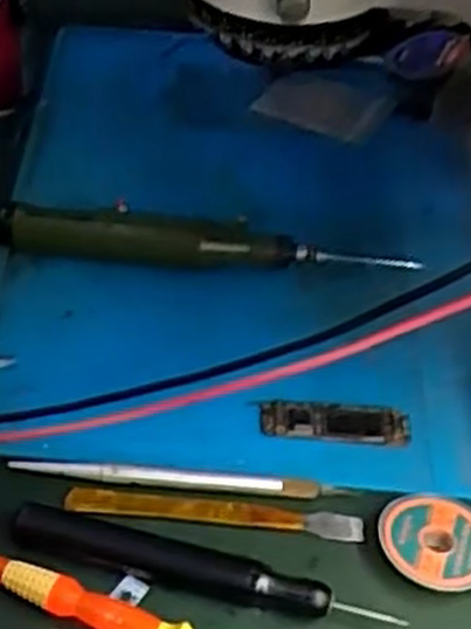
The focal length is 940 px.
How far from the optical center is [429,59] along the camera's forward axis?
62.6cm

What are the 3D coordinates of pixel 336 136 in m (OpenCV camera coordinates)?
(0.056, -0.101, 0.587)

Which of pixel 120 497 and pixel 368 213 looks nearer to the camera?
pixel 120 497

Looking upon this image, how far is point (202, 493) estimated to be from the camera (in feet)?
1.260

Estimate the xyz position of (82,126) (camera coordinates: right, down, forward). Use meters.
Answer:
(-0.091, -0.108, 0.568)

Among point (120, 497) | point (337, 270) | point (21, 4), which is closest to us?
point (120, 497)

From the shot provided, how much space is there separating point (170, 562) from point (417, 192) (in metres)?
0.286

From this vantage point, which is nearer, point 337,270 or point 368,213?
point 337,270

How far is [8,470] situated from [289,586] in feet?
0.417

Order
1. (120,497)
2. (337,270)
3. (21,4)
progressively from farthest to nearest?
(21,4) → (337,270) → (120,497)

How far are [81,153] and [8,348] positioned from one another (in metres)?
0.163

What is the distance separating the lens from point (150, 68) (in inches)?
24.40

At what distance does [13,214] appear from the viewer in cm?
47.1

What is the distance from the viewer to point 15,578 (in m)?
0.340

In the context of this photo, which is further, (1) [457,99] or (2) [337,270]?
(1) [457,99]

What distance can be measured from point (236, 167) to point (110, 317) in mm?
163

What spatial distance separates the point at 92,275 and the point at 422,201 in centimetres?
19.4

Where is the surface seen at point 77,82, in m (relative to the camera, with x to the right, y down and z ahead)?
(-0.097, -0.138, 0.591)

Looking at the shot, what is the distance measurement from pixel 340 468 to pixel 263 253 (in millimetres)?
128

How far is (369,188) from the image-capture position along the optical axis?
0.562 m

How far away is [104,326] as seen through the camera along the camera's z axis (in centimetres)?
45.0

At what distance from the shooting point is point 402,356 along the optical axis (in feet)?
1.504

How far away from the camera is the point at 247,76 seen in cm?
61.9
